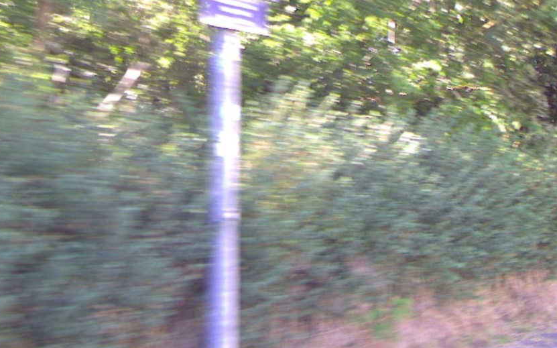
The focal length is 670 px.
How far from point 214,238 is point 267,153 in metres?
0.78

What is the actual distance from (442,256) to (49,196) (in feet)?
11.3

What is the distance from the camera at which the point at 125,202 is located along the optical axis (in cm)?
351

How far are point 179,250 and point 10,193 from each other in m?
1.14

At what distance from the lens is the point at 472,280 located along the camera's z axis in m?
6.45

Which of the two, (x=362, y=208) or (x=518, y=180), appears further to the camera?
(x=518, y=180)

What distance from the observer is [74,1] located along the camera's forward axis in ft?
11.9

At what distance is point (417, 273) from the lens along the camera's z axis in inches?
238

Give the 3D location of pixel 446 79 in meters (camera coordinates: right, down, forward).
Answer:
(1.84, -1.01, 7.70)

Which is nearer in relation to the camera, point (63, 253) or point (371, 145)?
point (63, 253)

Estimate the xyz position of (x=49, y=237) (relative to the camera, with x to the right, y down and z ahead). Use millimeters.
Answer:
(-1240, 329, 3494)

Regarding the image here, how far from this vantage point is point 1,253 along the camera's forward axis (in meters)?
3.20

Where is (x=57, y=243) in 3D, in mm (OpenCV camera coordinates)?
(-1225, 374, 3576)

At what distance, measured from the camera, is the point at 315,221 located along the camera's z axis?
482 centimetres

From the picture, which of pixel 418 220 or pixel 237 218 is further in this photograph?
pixel 418 220

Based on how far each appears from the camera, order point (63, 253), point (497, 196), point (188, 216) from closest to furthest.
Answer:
point (63, 253) < point (188, 216) < point (497, 196)

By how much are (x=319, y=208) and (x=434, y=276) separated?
187 centimetres

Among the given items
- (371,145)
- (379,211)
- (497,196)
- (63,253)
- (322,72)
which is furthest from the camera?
(322,72)

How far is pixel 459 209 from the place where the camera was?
19.5 feet

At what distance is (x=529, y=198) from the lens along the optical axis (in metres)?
7.15

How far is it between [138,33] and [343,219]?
282 centimetres

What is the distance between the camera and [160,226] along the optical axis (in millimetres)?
3968

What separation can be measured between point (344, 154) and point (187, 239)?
1807 mm
